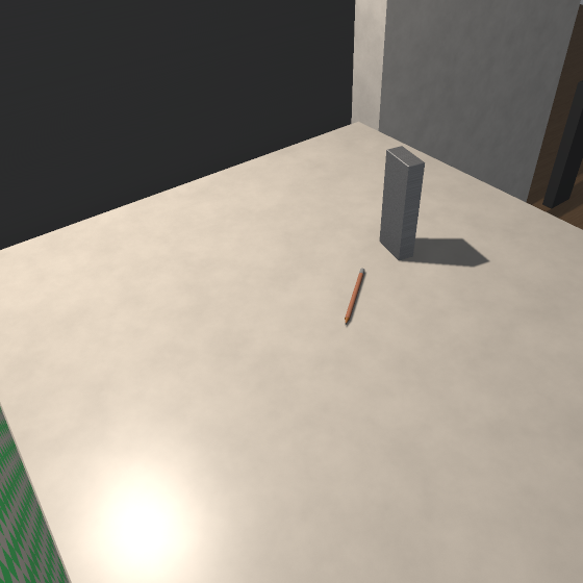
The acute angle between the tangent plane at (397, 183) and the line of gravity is 0°.
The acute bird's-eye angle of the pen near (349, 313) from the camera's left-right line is 74°.
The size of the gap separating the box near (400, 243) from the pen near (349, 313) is 2.4 in.
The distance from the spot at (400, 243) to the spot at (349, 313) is 6.3 in.
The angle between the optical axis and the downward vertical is 50°.
